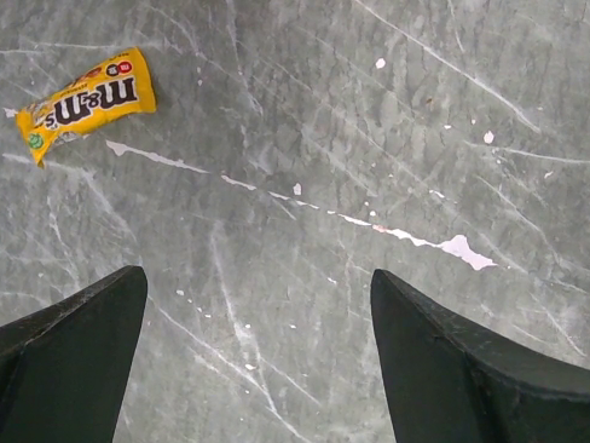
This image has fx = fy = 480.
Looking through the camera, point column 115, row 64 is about 39.0 centimeters away.
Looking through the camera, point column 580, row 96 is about 32.5 centimeters away.
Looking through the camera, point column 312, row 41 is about 36.6 centimeters away.
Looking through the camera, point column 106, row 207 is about 40.4 centimeters away.
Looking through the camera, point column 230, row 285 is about 37.8 centimeters away.
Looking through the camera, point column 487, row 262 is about 33.6 centimeters away.
